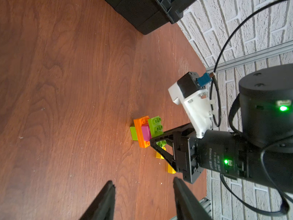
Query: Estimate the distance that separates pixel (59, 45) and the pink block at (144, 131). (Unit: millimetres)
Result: 215 millimetres.
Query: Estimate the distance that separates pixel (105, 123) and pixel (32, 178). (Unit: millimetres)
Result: 130 millimetres.
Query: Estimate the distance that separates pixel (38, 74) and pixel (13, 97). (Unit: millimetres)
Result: 43 millimetres.
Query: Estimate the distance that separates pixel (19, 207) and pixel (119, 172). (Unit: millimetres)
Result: 154 millimetres.
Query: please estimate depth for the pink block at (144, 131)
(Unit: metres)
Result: 0.274 metres.
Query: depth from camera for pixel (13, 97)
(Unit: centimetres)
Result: 16.4 centimetres.
